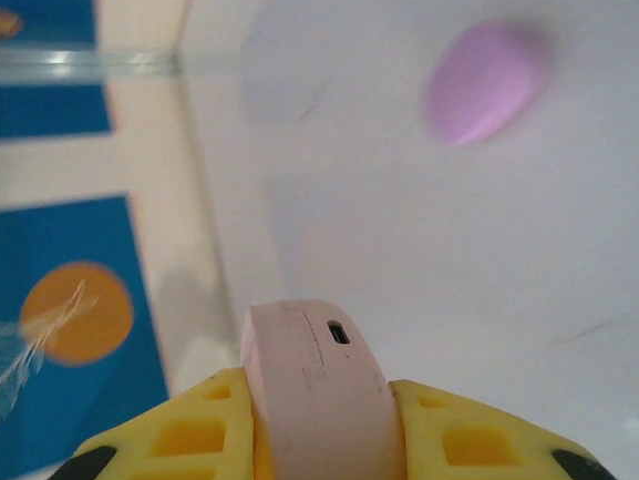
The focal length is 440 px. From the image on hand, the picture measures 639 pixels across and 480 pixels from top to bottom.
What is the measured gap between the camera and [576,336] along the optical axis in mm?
194

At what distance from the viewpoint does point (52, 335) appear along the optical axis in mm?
692

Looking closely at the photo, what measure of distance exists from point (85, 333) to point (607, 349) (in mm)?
741

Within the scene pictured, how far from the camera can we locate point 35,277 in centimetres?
69.3

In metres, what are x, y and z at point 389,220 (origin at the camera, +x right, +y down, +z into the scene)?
(0.049, -0.014, 0.306)

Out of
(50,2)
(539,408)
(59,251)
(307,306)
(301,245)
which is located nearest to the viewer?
(307,306)

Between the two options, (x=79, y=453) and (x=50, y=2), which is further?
(x=50, y=2)

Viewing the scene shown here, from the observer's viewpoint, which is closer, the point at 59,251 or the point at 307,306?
the point at 307,306

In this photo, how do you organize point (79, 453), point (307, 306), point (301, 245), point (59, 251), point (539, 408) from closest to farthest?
point (79, 453)
point (307, 306)
point (539, 408)
point (301, 245)
point (59, 251)

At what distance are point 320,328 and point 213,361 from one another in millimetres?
757

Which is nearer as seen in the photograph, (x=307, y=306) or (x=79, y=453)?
(x=79, y=453)

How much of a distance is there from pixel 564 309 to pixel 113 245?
72.2 centimetres

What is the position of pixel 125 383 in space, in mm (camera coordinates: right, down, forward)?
(-325, 240, 727)

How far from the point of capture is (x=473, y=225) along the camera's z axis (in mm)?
238

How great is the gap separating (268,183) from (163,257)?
0.370m

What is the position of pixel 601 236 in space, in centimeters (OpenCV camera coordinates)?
(11.7, -0.1, 17.6)

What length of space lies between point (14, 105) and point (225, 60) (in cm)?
40.9

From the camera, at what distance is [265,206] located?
0.524 meters

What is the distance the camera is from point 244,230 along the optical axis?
24.23 inches

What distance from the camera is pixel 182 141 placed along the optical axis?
82.2cm

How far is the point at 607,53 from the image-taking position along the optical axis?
0.163m

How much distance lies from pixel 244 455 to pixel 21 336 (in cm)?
77.2

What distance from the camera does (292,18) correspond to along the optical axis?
1.242 feet
